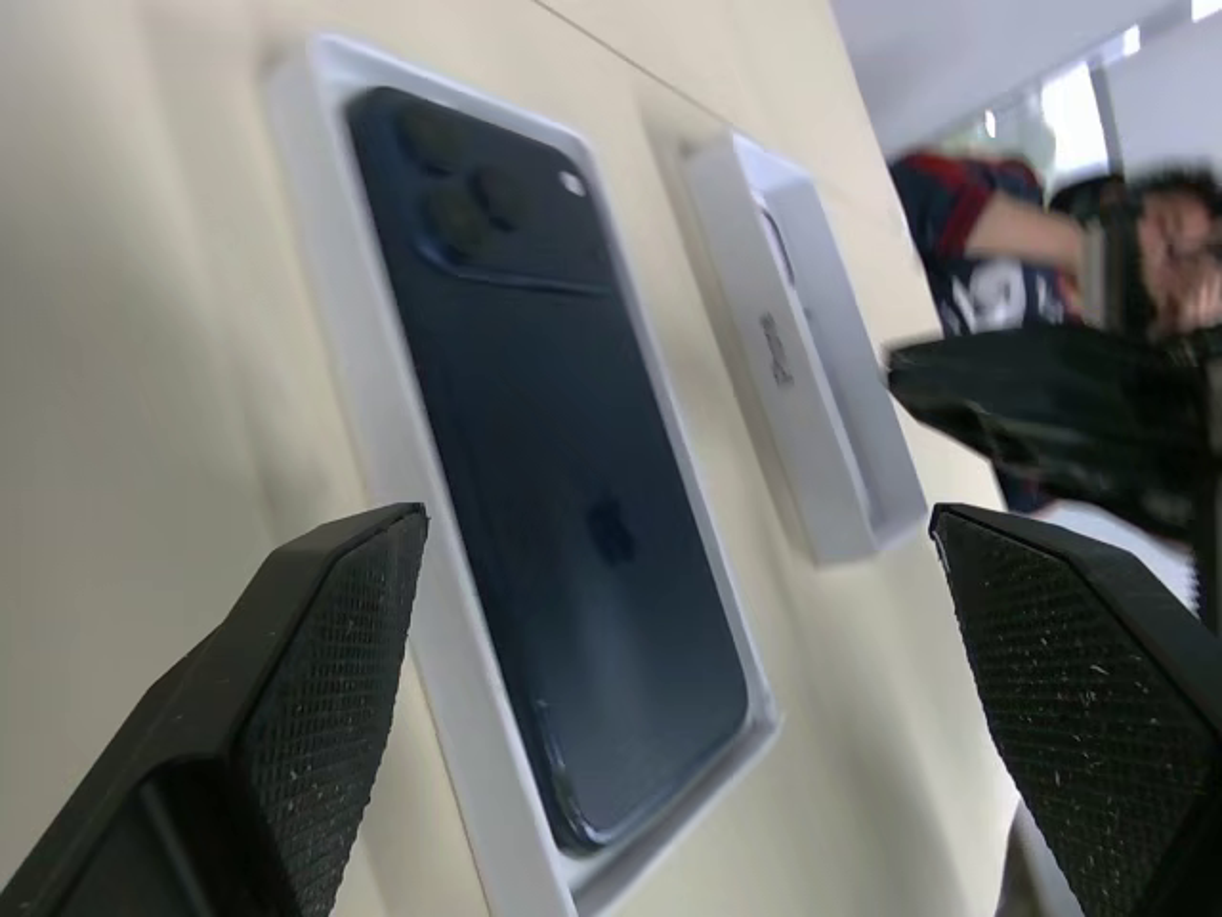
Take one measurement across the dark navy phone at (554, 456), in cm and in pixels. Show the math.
True span ≈ 15.9 cm
Edge pixels: (445, 109), (664, 805)
Apparent span = √((664 - 445)² + (805 - 109)²) = 730 px
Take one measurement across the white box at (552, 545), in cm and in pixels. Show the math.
True span ≈ 17.3 cm
Edge pixels: (406, 65), (650, 865)
Apparent span = √((650 - 406)² + (865 - 65)²) = 836 px
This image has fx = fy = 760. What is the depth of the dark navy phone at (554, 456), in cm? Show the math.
Depth = focal length × true span / apparent span = 760 × 15.9 / 730 = 16.6 cm
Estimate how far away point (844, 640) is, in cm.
31.6
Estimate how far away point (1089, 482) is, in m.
0.171
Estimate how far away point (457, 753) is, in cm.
13.7
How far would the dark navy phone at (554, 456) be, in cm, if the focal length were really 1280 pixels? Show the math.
Depth = focal length × true span / apparent span = 1280 × 15.9 / 730 = 27.9 cm
